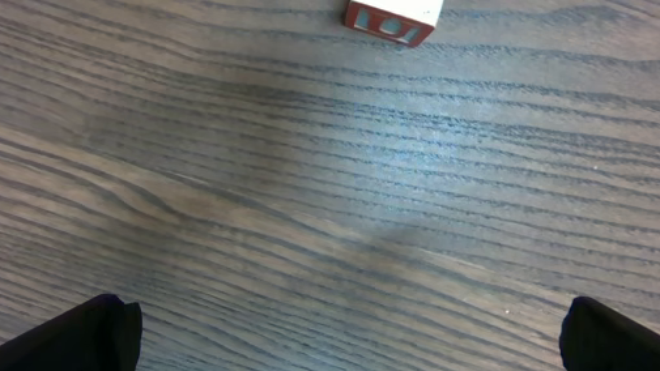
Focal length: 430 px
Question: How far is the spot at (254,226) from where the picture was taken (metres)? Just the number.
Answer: 0.172

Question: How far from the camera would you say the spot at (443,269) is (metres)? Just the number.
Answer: 0.176

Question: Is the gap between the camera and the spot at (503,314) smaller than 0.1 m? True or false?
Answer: False.

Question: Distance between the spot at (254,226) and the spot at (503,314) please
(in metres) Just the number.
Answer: 0.110

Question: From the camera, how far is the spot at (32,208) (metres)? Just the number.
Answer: 0.168

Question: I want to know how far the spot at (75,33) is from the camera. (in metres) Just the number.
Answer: 0.164

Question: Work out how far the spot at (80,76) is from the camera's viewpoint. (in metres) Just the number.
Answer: 0.165

